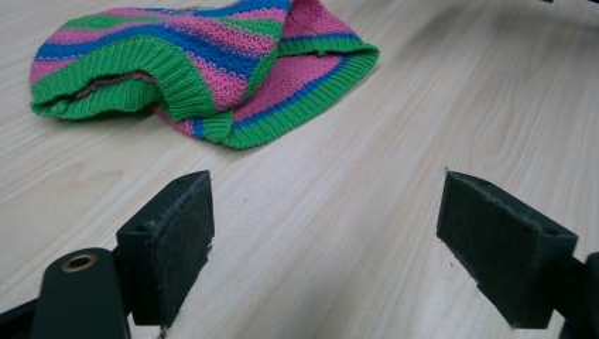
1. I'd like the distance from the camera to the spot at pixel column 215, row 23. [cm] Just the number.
18.1
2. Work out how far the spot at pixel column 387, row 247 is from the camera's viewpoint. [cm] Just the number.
15.3
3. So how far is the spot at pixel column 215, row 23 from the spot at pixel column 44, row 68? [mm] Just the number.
108
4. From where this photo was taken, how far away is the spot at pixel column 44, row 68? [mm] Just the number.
185
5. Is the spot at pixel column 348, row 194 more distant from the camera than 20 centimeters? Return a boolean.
False
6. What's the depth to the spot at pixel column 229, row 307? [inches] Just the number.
5.2
